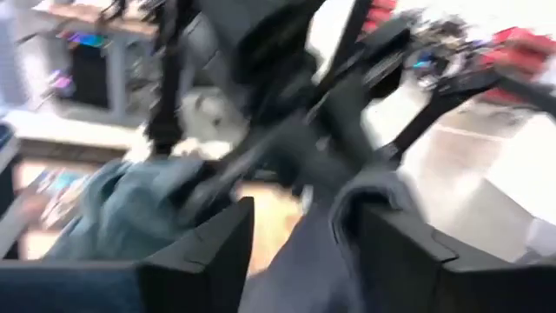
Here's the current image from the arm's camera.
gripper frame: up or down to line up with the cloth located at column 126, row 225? down
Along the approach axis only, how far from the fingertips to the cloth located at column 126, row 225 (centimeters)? 26.3cm
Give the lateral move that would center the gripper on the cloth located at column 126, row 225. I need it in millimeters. left by 242mm
